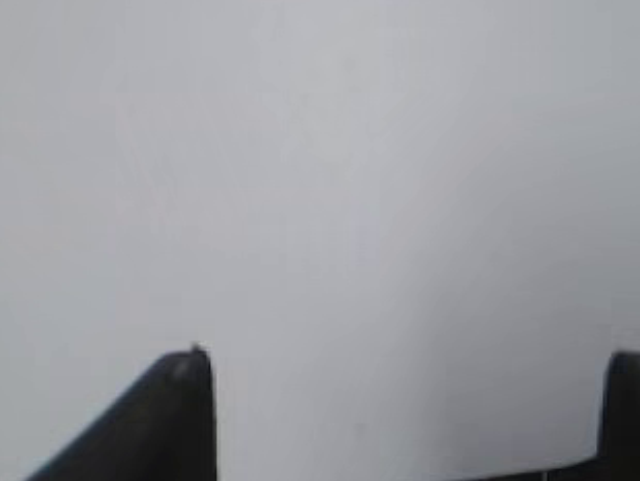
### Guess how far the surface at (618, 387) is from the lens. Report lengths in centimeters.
10.9 centimeters

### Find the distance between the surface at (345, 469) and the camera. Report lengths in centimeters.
31.0 centimeters

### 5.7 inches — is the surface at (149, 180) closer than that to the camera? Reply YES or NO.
NO

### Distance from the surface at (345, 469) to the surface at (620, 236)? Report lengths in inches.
4.3 inches

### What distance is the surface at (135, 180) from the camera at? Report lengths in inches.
12.6 inches

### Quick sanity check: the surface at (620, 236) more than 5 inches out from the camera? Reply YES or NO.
YES

